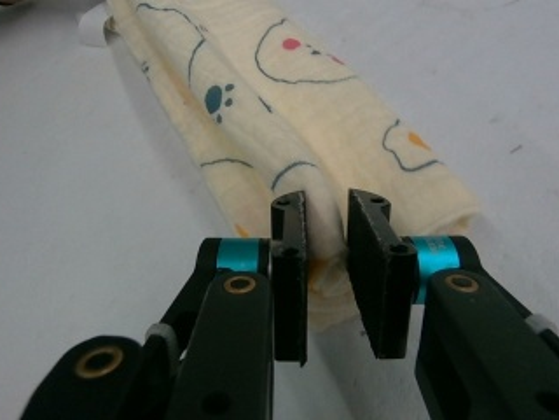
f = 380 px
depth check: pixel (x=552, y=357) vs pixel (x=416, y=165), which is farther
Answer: pixel (x=416, y=165)
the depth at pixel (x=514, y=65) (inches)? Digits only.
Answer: 5.6
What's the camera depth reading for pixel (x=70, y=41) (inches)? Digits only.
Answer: 10.9
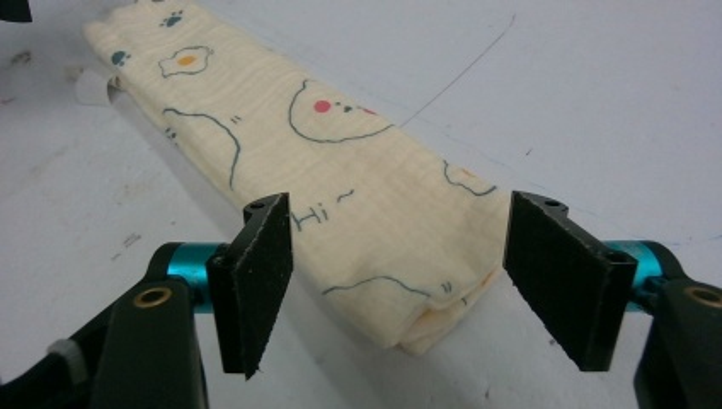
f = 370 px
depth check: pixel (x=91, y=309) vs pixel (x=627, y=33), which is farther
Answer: pixel (x=627, y=33)
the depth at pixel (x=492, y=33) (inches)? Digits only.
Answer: 8.2
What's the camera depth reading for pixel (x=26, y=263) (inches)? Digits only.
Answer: 7.0
